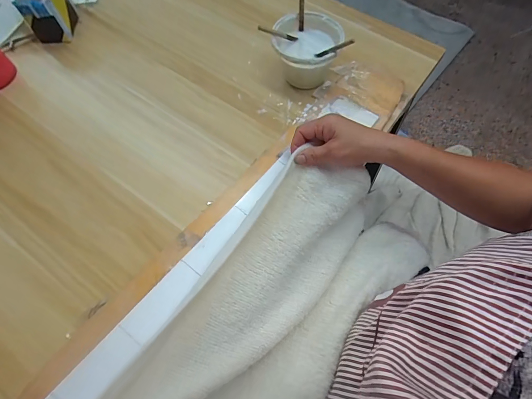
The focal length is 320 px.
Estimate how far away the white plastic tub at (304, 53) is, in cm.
53.2
